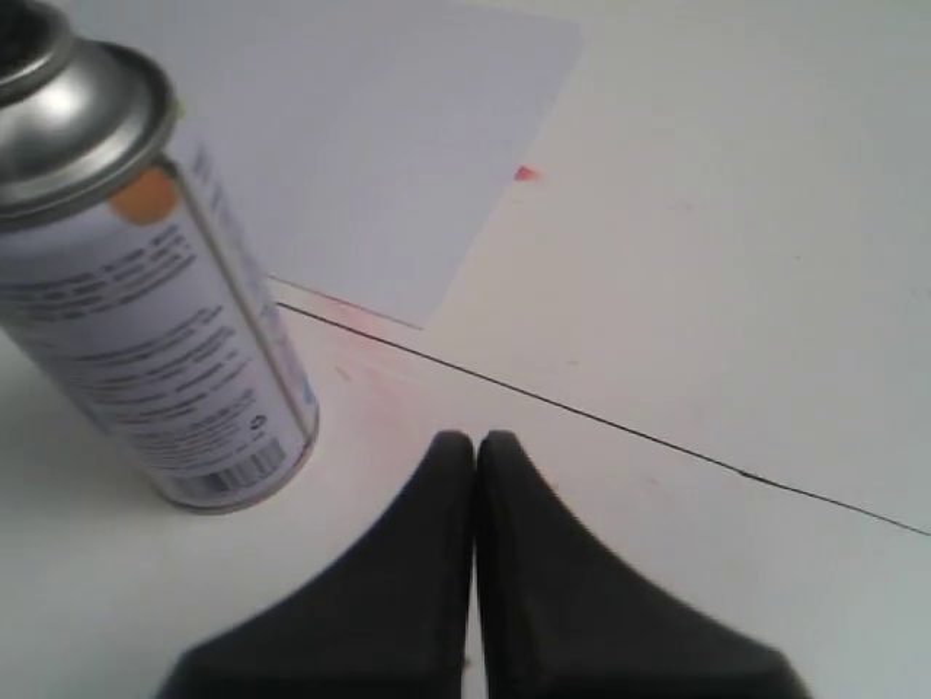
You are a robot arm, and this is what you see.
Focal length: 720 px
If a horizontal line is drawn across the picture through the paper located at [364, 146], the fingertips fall below it.
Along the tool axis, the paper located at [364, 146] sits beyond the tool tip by 0.252 metres.
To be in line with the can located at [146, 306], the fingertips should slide 0.070 metres left.
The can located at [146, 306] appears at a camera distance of 0.156 metres.
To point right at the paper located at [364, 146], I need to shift 0.046 metres left and 0.031 metres up.
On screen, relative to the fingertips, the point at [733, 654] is lower.
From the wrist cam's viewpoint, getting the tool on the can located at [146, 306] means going up.
